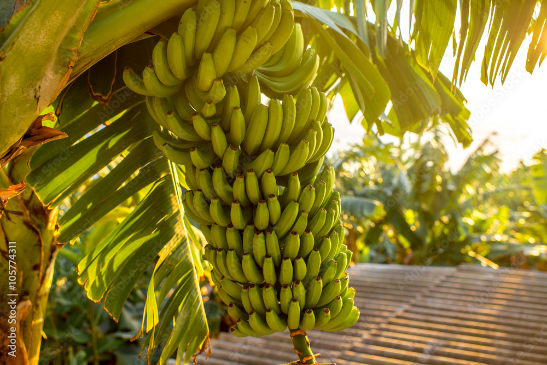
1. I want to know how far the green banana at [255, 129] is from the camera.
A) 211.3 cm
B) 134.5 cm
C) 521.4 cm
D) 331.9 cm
B)
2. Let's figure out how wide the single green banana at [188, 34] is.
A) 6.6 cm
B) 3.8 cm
B)
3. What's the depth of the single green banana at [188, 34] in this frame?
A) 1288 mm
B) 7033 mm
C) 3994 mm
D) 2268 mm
A)
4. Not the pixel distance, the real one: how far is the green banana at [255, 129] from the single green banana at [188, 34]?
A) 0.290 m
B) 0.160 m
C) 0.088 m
A)
